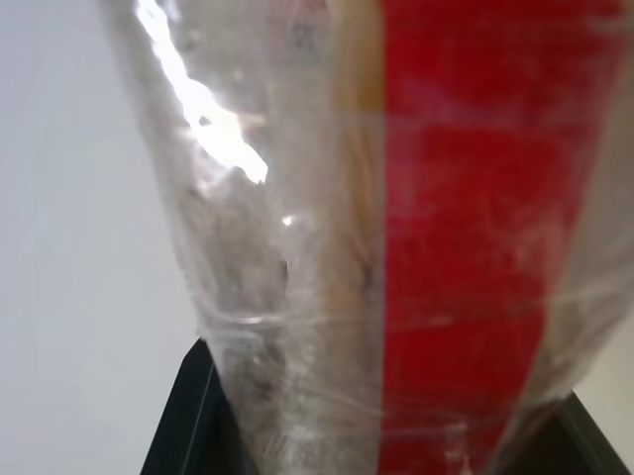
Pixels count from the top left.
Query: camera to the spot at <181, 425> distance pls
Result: 6.2 centimeters
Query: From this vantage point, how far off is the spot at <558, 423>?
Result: 6.8 centimeters
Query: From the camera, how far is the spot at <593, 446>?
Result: 6.5 centimeters
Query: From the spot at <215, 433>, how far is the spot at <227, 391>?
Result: 0.7 centimeters
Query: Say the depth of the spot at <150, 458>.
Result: 5.9 centimeters
